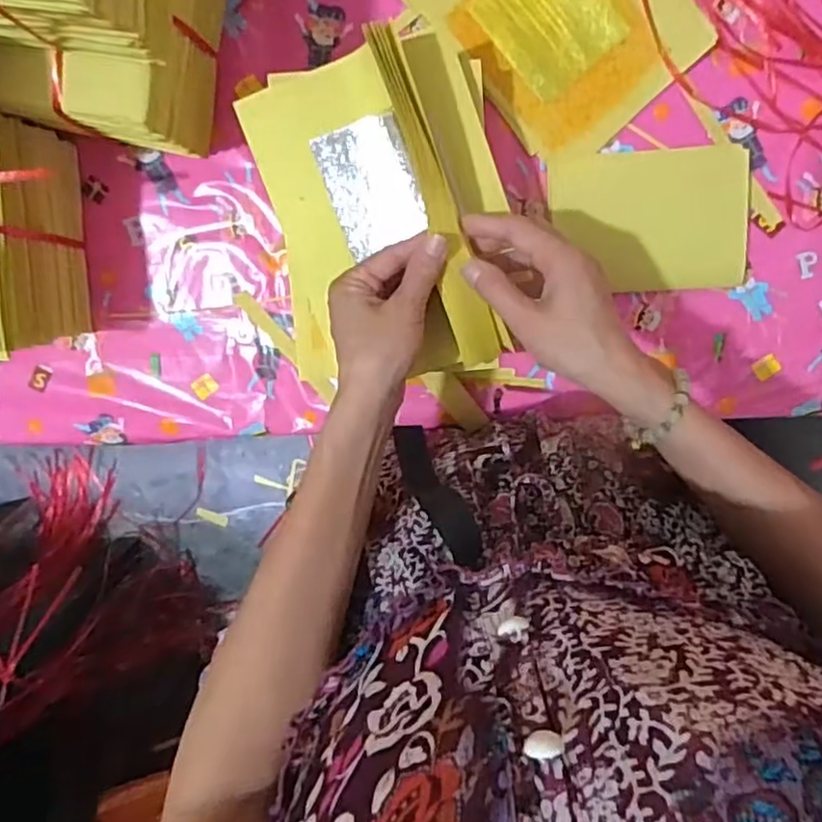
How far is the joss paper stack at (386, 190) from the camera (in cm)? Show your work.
Edge pixels: (376, 23), (465, 369)
True size ≈ 24.8 cm
Apparent size = √((465 − 376)² + (369 − 23)²) = 357 px
Focal length ≈ 660 px
Depth = focal length × true size / apparent size = 660 × 24.8 / 357 = 45.8 cm
